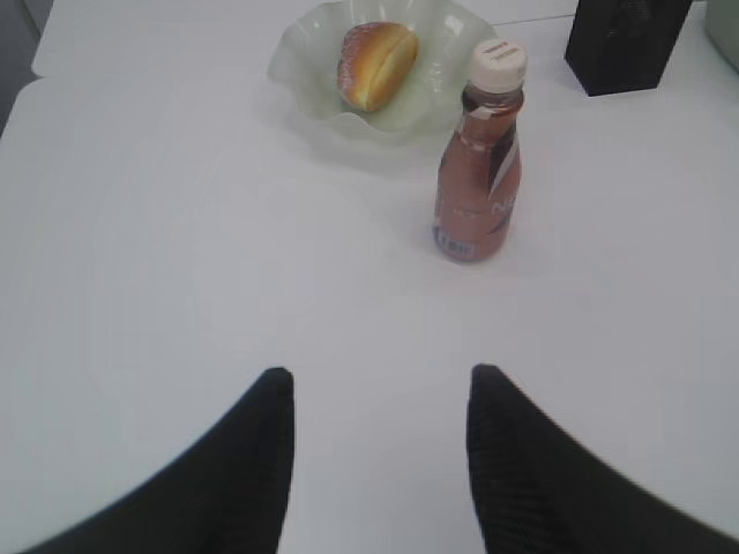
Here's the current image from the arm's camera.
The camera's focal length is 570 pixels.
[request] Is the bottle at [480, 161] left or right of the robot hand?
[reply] To bring the tool in line with the bottle at [480, 161], nudge it right.
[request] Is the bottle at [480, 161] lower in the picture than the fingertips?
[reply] No.
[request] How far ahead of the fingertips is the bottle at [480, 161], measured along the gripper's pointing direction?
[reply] Moving straight along its axis, the tool tip reaches the level of the bottle at [480, 161] after 25.2 centimetres.
